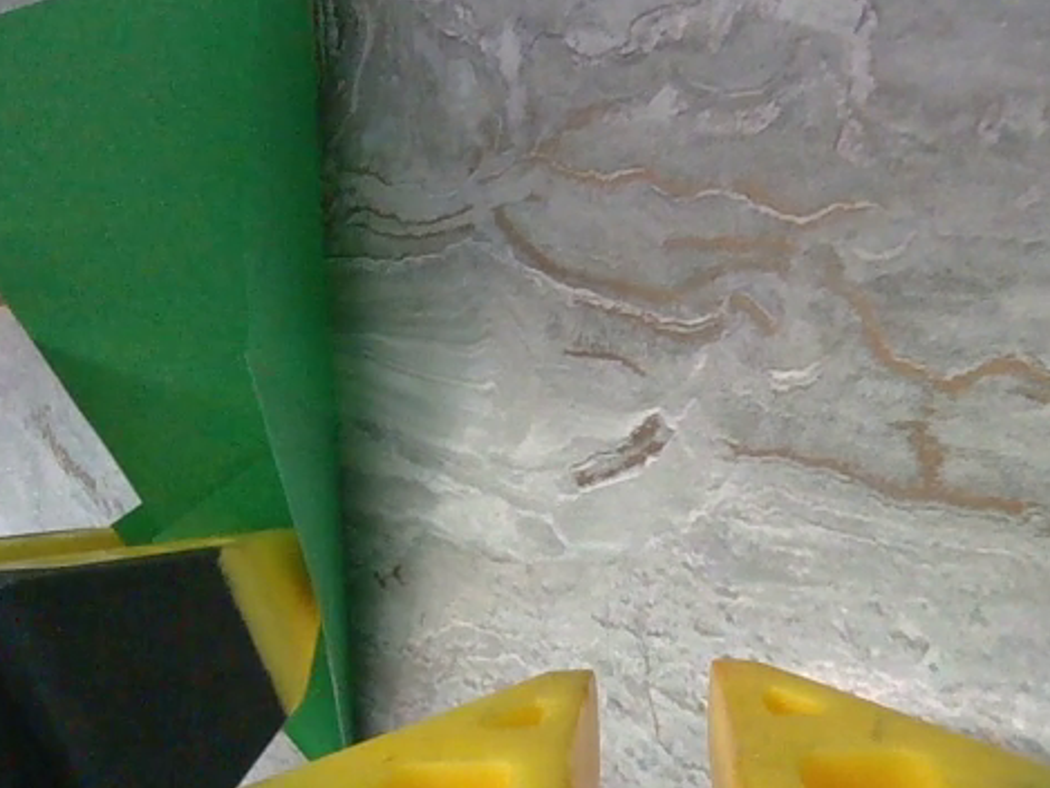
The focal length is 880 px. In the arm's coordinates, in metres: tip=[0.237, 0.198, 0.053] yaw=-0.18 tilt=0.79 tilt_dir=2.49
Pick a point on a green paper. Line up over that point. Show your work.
Green paper: at (122, 128)
Going straight down, the gripper lands at: (840, 604)
Gap right in the picture ~ -0.154 m
Gap up in the picture ~ 0.082 m
Picture right, in the arm's axes = (cos(yaw), sin(yaw)) = (cos(-0.18), sin(-0.18)) = (0.984, -0.179)
Picture up, in the arm's axes = (-sin(yaw), cos(yaw)) = (0.179, 0.984)
Move = gap right * picture right + gap up * picture up = -0.154 * (0.984, -0.179) + 0.082 * (0.179, 0.984) = (-0.137, 0.108) m
New position = tip + move = (0.237, 0.198) + (-0.137, 0.108) = (0.100, 0.306) m
Distance to move = sqrt((-0.137)**2 + 0.108**2) = 0.174 m
Lined up to begin with (within 0.02 m)? 0.174 >= 0.02, so no
